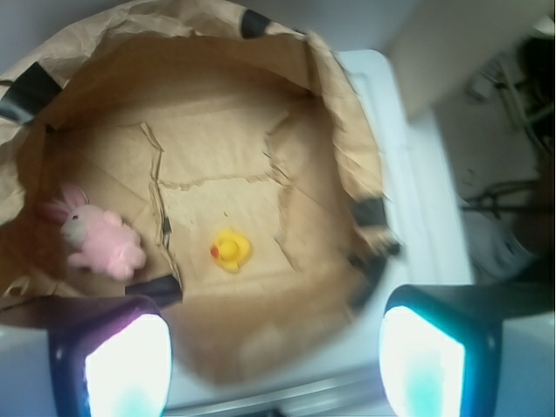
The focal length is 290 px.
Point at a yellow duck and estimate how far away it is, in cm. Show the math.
Position in the image: (230, 249)
Endpoints: (214, 240), (246, 260)
Size in the image = √((246 − 214)² + (260 − 240)²) = 38 px
Real size ≈ 3.2 cm
Depth = focal length × real size / size in the image = 290 × 3.2 / 38 = 24.4 cm
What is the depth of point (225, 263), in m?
0.24
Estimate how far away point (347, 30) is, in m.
0.25
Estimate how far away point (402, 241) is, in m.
0.26
